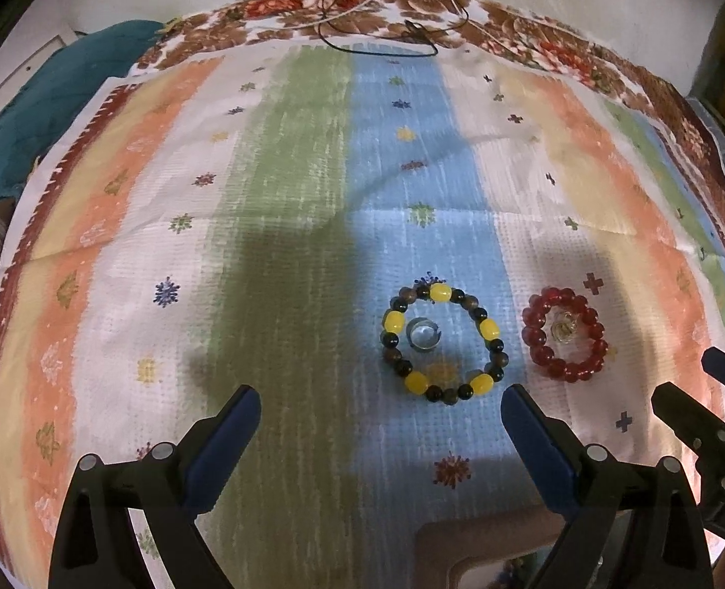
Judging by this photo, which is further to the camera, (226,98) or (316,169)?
(226,98)

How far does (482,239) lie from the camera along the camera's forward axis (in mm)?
216

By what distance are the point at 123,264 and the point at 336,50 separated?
42.4cm

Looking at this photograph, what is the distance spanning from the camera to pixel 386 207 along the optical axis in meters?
0.23

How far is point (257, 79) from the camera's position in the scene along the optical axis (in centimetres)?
32.3

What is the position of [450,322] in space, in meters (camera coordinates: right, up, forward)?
(0.055, -0.018, 0.189)

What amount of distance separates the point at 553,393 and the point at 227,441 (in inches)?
7.43

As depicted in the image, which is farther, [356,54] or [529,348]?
[356,54]

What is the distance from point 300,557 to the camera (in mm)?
119

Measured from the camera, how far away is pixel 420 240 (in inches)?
8.45

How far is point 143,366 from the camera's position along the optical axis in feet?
0.53

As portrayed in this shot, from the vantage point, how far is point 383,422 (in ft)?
0.53

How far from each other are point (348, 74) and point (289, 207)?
247 millimetres

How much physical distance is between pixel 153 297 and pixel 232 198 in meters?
0.10

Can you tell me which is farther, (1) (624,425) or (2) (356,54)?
(2) (356,54)

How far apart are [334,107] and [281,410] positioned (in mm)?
296

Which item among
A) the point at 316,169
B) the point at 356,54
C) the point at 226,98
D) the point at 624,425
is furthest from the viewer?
the point at 356,54

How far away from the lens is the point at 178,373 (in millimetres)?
163

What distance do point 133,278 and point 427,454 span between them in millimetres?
242

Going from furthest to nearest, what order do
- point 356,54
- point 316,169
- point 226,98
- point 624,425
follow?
point 356,54 > point 226,98 > point 316,169 > point 624,425

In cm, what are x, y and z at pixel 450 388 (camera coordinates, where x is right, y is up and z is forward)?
(5.1, -5.5, 16.9)

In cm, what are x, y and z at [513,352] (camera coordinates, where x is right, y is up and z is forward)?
(9.8, -3.7, 18.0)

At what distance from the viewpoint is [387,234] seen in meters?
0.22
